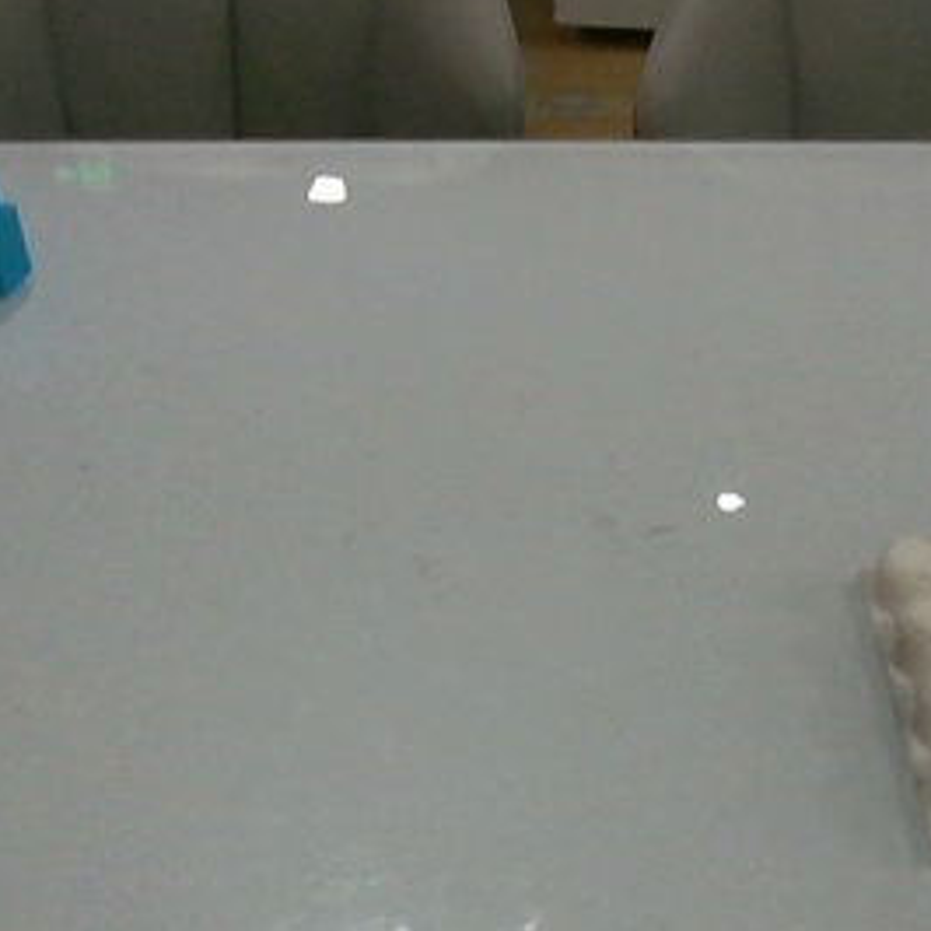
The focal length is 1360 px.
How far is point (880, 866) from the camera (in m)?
0.406
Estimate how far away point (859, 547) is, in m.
0.495
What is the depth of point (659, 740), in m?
0.475
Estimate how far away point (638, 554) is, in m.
0.522
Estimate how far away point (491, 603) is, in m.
0.496
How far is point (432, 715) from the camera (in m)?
0.450
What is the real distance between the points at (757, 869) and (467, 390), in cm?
30.7
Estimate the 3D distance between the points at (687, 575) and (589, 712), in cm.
6.7
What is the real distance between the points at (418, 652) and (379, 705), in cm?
2.7
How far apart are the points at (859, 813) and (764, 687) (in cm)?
8.9
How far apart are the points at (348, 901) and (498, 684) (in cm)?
10.3
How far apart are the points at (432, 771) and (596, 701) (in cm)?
6.7
